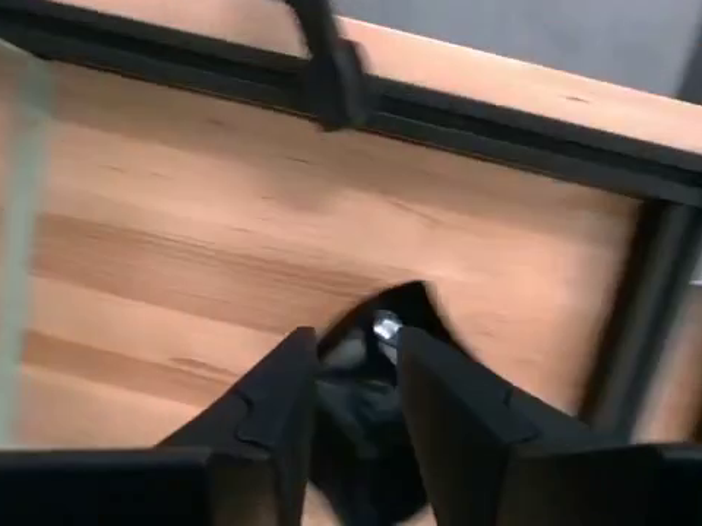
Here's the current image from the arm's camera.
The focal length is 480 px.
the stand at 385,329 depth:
21.9 cm
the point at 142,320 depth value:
21.8 cm
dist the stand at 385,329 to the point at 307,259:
4.8 cm
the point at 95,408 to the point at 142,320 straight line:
5.2 cm
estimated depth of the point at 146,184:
20.9 cm
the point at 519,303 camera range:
22.4 cm
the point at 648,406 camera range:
22.4 cm
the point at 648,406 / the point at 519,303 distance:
7.5 cm
